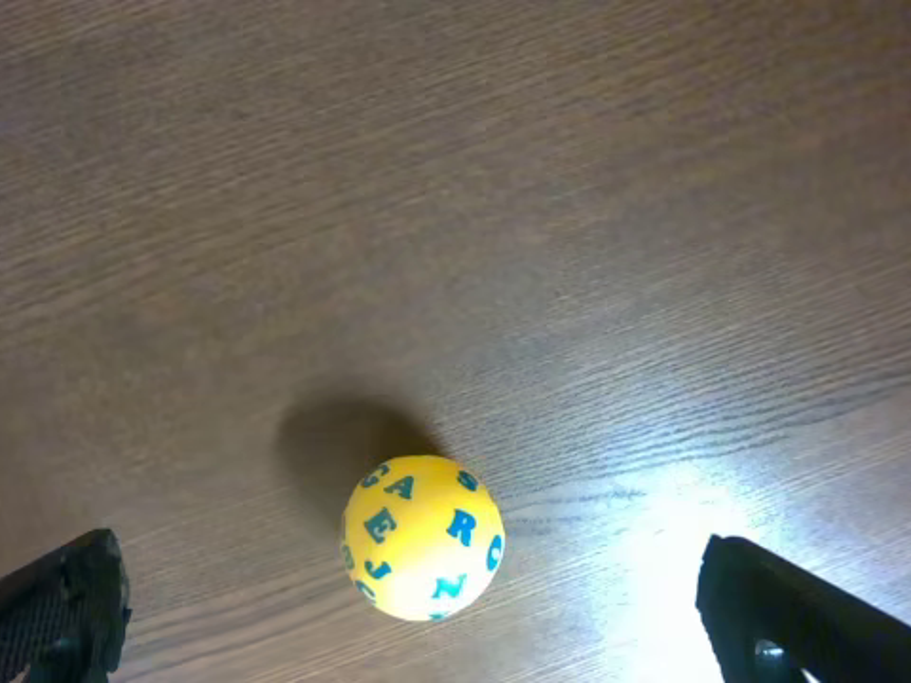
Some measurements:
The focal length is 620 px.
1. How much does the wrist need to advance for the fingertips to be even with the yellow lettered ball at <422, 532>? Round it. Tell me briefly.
About 4 in.
